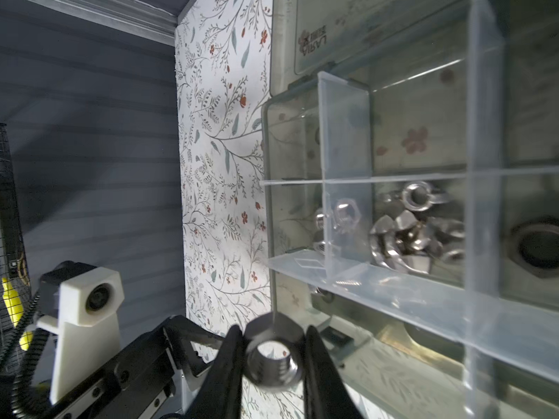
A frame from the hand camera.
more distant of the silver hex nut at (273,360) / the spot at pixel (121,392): spot at pixel (121,392)
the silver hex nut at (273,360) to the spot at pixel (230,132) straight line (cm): 31
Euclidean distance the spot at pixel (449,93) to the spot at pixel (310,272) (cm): 14
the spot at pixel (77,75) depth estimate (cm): 46
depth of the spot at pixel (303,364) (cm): 9
